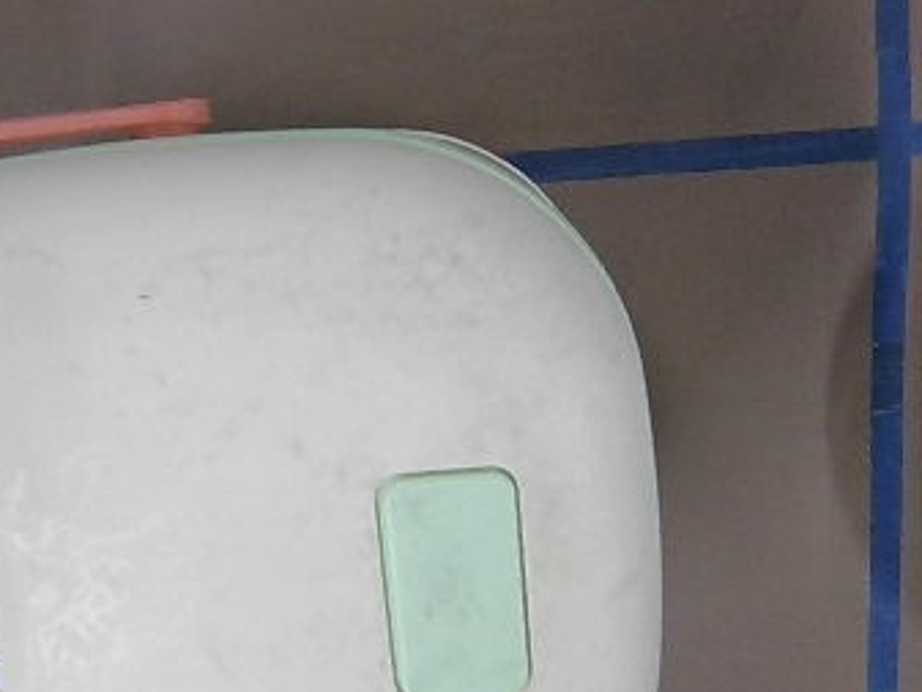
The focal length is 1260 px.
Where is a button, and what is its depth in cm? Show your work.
Location: (452, 521)
Edges: (386, 592), (522, 581)
Size in pixels = sqrt((522 - 386)^2 + (592 - 581)^2) = 136 px
True size: about 2.5 cm
Distance = focal length * true size / size in pixels = 1260 * 2.5 / 136 = 23.2 cm
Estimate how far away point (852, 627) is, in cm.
42.4
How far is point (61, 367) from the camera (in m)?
0.228
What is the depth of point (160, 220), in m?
0.226
